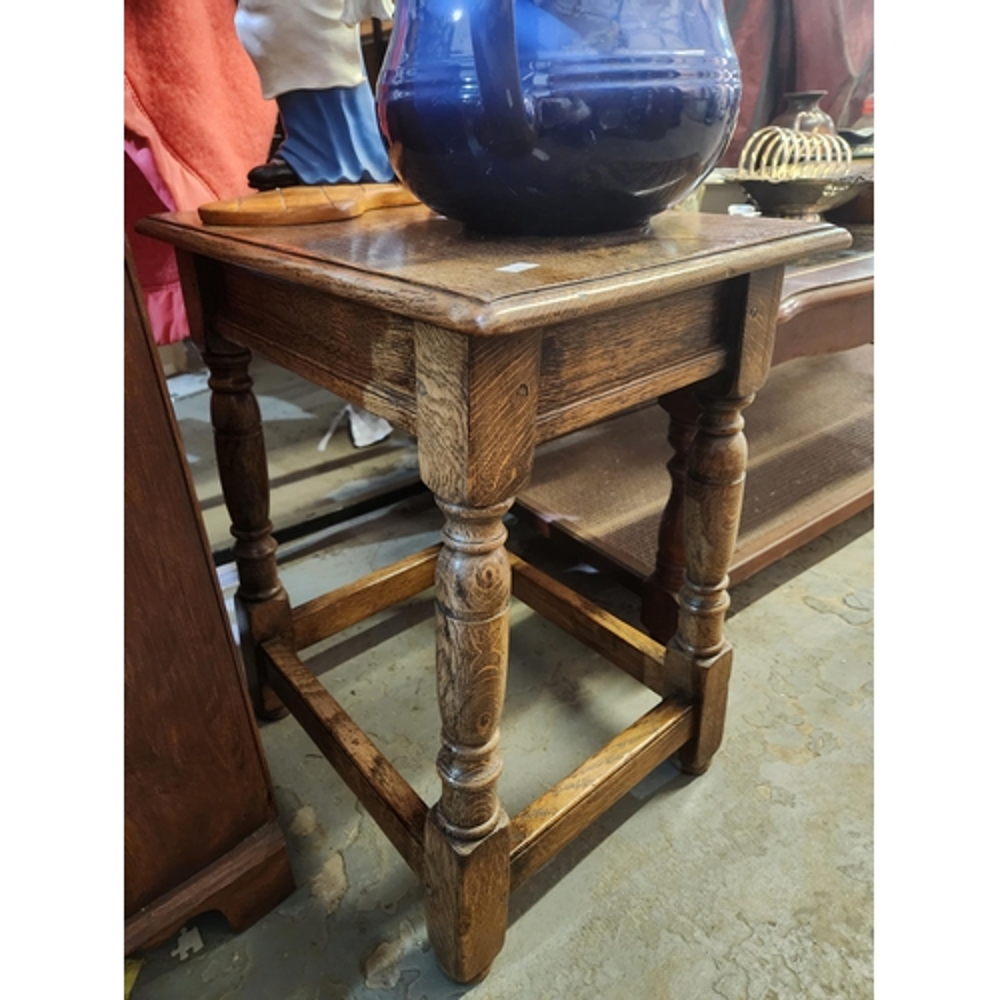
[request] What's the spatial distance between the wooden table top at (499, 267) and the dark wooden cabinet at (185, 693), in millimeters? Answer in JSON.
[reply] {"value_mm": 412}
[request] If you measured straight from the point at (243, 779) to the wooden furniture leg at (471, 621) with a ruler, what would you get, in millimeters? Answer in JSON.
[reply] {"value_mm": 299}
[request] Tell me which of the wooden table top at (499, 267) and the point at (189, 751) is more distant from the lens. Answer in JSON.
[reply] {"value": "point at (189, 751)"}
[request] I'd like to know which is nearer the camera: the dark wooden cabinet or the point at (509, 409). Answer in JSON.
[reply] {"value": "point at (509, 409)"}
